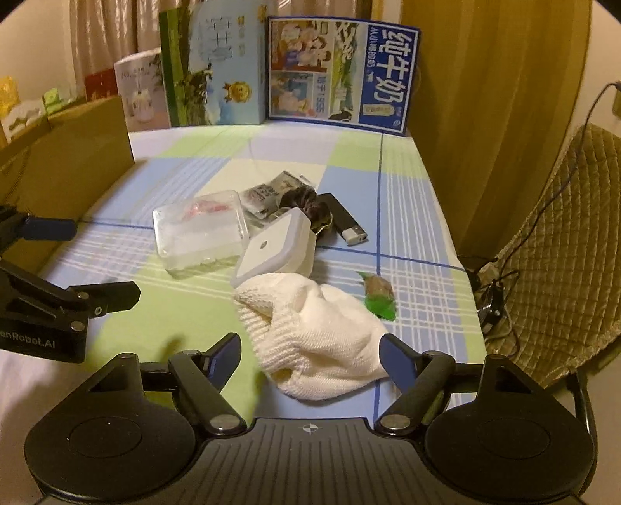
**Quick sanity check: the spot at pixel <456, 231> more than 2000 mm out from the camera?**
no

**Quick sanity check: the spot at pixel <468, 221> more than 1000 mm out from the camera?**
no

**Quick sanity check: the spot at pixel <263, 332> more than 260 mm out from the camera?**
no

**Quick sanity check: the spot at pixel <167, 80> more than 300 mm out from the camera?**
yes

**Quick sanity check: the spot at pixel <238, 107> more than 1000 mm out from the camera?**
no

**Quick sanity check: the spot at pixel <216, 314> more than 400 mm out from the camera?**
no

